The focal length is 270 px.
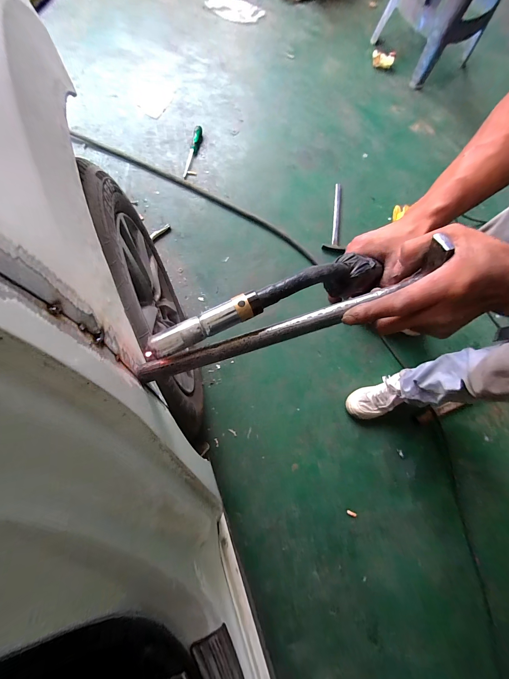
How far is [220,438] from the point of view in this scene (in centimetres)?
88.2

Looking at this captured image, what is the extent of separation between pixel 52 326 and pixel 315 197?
1.174 meters

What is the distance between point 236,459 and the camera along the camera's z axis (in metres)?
0.867

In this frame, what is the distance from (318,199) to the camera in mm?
1106

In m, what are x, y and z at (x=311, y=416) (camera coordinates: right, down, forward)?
(0.207, 0.277, 0.957)

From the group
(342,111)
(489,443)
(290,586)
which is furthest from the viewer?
(342,111)

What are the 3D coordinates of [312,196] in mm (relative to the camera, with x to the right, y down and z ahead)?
(246, -594, 1107)

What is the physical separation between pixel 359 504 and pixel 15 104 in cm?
116.1

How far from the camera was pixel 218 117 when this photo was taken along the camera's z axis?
1169mm

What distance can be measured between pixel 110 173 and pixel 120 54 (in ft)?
2.354

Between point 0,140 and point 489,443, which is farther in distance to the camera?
point 489,443

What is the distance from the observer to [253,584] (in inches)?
31.34

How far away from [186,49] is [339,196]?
1064 millimetres

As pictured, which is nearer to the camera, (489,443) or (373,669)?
(373,669)

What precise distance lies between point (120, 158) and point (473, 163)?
1.288m

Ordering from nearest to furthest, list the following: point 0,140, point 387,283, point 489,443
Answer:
point 0,140
point 387,283
point 489,443

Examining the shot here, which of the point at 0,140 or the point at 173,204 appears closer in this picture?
the point at 0,140

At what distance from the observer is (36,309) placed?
160 mm

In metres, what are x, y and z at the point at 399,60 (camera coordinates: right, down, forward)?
(0.694, -1.325, 1.261)

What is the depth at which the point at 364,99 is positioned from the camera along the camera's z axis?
1.228 m

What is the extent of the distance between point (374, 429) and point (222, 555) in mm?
692

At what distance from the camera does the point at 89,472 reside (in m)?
0.216

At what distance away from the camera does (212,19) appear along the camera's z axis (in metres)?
1.332
